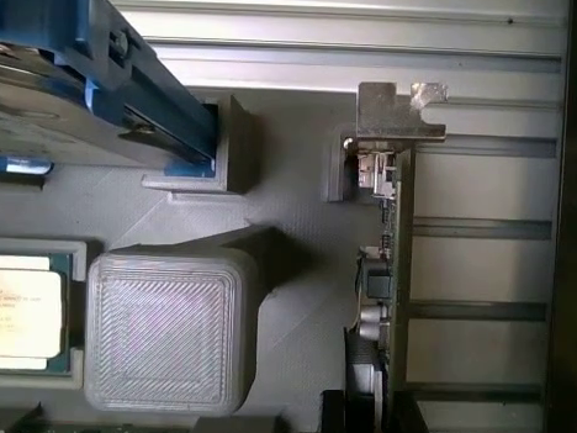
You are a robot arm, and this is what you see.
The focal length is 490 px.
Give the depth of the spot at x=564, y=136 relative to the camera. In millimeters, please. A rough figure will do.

roughly 204 mm

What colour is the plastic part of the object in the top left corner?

Blue

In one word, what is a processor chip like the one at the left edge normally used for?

Computing

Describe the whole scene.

A grey fixture with raised holders sits on a ribbed metal surface. It holds a blue and metallic object at the top left, a chip with a shiny metal lid at the left edge, and an upright circuit board with a metal bracket on the right. A rounded grey block with a ridged top stands near the lower left.

